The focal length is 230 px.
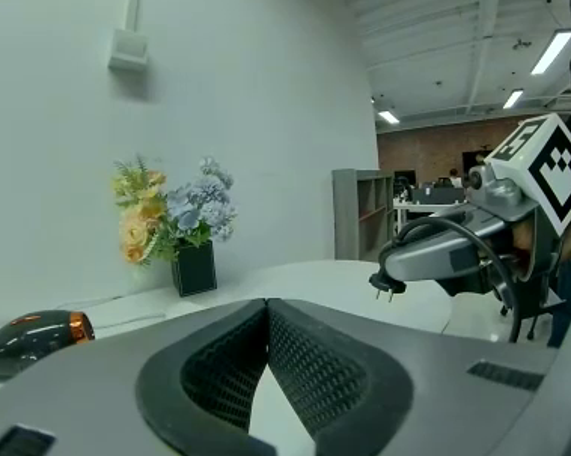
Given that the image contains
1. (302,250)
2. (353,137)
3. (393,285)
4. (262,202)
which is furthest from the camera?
(353,137)

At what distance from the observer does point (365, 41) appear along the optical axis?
234.1 cm

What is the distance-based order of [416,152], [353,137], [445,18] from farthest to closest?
1. [416,152]
2. [445,18]
3. [353,137]

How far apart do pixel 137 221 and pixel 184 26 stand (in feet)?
2.042

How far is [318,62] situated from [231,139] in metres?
0.909

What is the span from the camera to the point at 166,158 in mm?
522

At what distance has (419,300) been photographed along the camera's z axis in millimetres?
435

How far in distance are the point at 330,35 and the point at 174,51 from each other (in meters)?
1.364

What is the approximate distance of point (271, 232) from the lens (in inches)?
35.07

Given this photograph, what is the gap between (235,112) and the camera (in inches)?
26.92

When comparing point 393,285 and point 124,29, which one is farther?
point 124,29

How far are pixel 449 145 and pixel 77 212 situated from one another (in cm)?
606.5

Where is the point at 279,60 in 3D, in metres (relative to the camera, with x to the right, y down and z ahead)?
(-0.015, -0.737, 0.839)

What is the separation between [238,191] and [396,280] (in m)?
0.619

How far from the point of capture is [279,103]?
86.1cm

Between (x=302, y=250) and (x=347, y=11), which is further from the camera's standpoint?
(x=347, y=11)

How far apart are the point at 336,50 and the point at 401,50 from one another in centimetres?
216.2

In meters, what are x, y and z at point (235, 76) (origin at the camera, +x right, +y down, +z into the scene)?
(-0.167, -0.524, 0.661)

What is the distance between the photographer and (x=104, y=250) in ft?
1.408

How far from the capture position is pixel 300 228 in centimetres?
105.1

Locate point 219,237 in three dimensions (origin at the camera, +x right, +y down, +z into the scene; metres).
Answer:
(-0.119, 0.018, 0.401)

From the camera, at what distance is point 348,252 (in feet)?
4.314

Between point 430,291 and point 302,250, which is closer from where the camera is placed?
point 430,291
